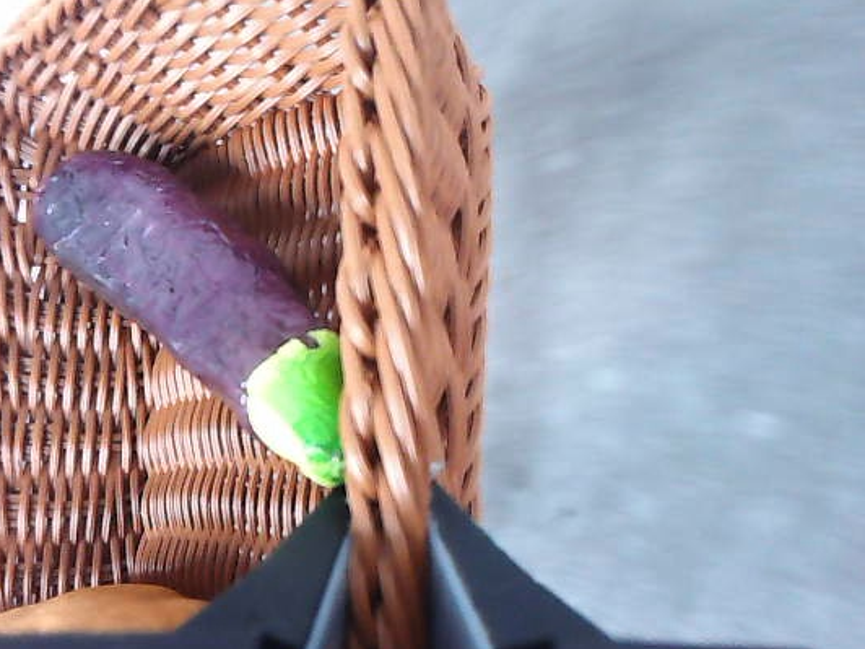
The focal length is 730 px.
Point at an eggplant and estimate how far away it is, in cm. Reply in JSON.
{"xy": [174, 278], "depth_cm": 19.9}
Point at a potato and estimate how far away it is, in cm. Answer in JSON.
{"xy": [93, 610], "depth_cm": 21.7}
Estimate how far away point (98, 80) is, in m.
0.246
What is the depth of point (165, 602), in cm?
21.8
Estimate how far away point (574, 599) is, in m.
0.306
